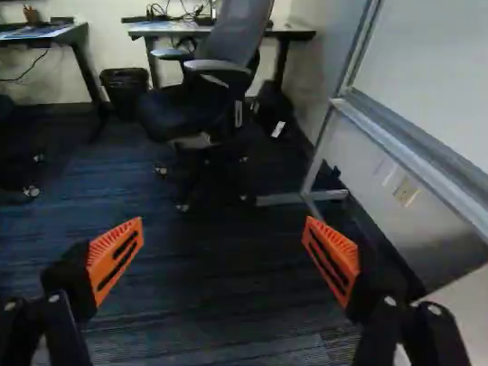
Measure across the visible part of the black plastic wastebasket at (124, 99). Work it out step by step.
Physical size ~ 44.2 cm
Opposite edges: (124, 68), (124, 119)
Apparent size = 119 - 68 = 51 px
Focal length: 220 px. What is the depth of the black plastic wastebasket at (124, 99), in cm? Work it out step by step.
Distance = focal length * physical size / apparent size = 220 * 44.2 / 51 = 190.7 cm
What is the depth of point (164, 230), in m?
1.15
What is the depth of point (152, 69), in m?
1.85
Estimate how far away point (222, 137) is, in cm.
103.9
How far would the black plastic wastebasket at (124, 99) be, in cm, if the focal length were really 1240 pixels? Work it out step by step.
Distance = focal length * physical size / apparent size = 1240 * 44.2 / 51 = 1074.7 cm
